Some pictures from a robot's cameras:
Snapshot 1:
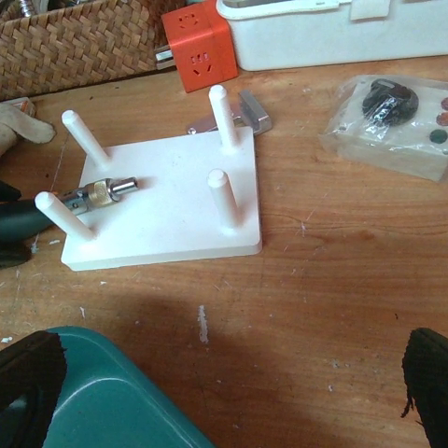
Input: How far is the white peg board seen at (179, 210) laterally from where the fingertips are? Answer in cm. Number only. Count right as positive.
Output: -4.5
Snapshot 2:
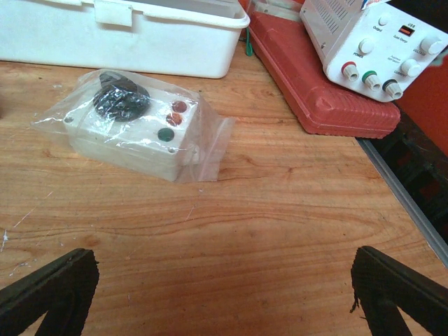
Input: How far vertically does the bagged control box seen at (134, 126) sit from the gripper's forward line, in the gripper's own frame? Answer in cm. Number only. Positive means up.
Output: 1.3
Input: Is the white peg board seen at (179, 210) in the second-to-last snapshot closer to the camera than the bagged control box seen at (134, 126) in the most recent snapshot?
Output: Nope
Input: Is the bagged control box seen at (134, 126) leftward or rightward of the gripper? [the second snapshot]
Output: left
